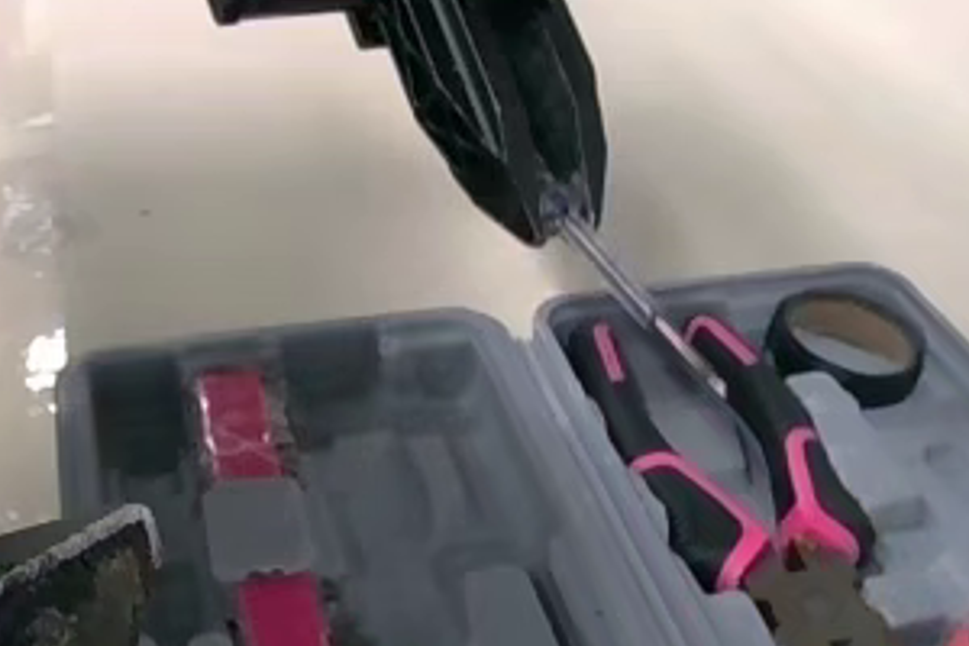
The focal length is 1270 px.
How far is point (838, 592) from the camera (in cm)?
27.9
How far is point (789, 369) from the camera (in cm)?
35.2
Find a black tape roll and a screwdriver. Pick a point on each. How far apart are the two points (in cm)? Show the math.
Black tape roll: pixel (857, 340), depth ≈ 35.9 cm
Screwdriver: pixel (563, 218), depth ≈ 28.7 cm
Gap across the image ≈ 9.2 cm
Depth gap = 35.9 - 28.7 = 7.2 cm
Straight-line distance = √(gap across the image² + depth gap²) = √(9.2² + 7.2²) = 11.7 cm
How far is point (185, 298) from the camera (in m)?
0.391
